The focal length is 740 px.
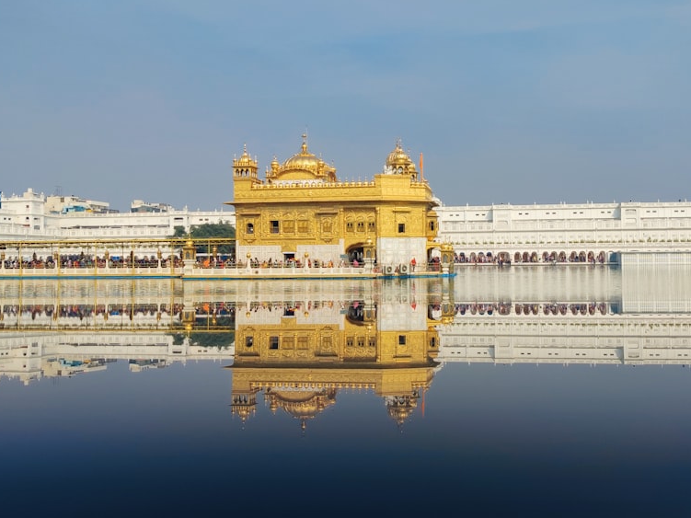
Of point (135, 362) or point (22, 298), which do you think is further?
point (22, 298)

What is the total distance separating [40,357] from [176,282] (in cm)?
2972

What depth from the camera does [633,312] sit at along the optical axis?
65.8ft

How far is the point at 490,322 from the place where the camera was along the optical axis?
58.7 ft

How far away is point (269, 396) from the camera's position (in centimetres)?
892

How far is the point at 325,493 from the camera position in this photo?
5332 mm

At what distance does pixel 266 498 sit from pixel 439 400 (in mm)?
3672

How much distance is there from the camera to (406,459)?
20.1 ft

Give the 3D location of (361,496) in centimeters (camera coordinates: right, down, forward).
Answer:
(11, 168, 526)

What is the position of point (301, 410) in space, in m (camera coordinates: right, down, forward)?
(-0.48, 1.64, 8.08)

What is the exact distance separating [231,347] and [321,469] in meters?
8.01

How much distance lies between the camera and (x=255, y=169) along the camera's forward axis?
4976cm

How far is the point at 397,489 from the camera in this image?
537 cm

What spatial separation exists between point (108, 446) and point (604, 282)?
35.6 m

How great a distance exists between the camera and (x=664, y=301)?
24.2 meters

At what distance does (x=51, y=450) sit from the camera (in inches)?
266

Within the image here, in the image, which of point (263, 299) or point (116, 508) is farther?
point (263, 299)

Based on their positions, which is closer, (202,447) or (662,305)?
(202,447)

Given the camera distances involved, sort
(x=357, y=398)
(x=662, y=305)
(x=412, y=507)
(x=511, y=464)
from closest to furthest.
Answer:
(x=412, y=507)
(x=511, y=464)
(x=357, y=398)
(x=662, y=305)

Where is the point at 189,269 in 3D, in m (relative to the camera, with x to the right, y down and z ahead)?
(-9.19, 0.59, 44.12)

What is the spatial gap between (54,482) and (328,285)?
29.8m

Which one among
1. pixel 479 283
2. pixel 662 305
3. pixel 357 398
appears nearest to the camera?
pixel 357 398

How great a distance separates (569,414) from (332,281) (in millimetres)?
32434
